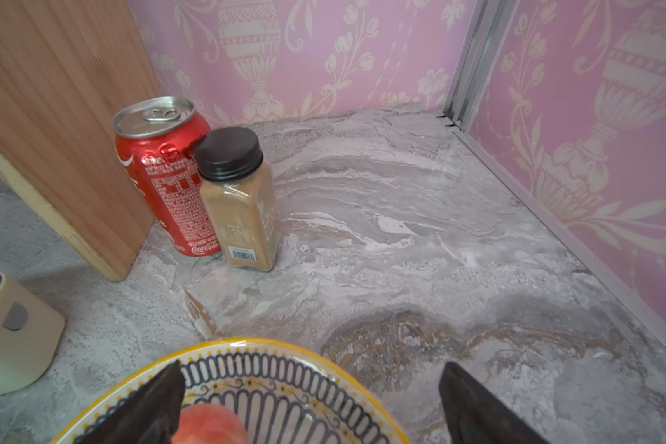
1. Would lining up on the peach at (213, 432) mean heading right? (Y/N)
N
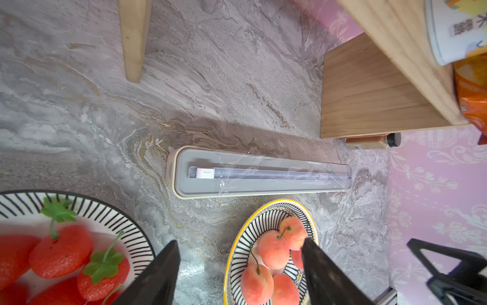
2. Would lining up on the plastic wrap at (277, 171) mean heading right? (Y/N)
Y
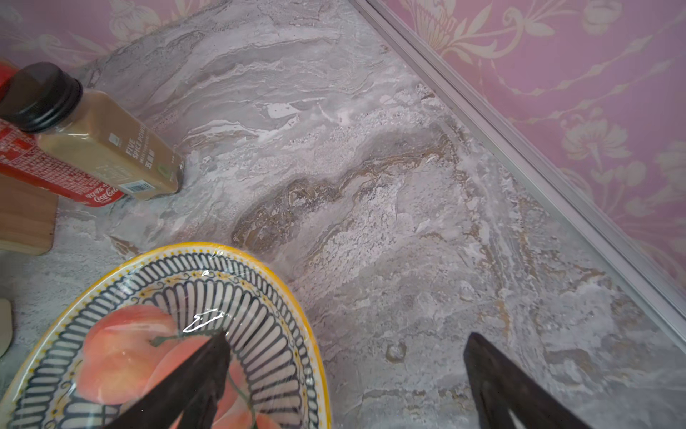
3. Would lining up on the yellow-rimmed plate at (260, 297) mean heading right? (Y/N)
N
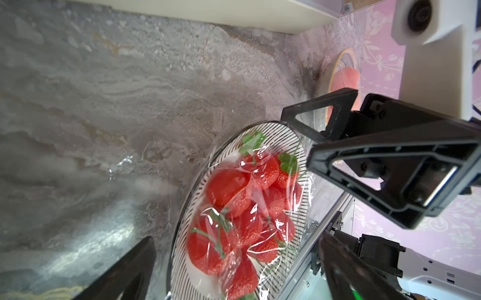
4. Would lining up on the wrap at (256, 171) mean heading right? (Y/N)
Y
